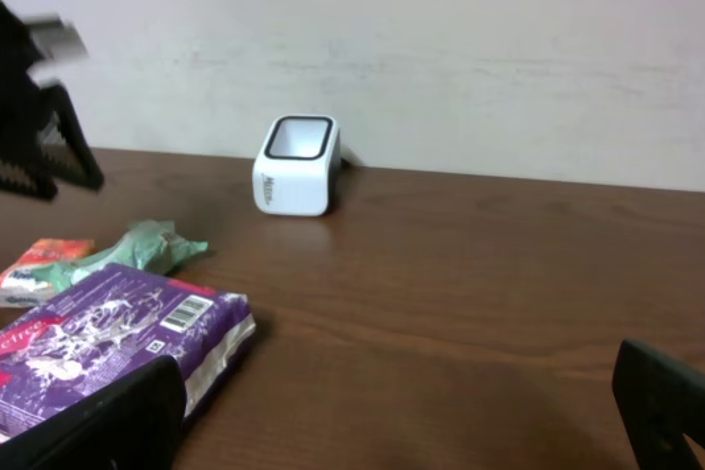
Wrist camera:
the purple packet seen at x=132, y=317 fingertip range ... 234 millimeters.
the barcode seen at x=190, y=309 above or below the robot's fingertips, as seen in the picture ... Above.
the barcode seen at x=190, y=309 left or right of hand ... Left.
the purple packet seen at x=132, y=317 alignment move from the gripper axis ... 160 millimeters left, then 88 millimeters down.
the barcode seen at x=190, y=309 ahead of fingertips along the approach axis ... 158 millimeters.
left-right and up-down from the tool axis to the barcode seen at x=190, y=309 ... 129 millimeters left, then 91 millimeters down.
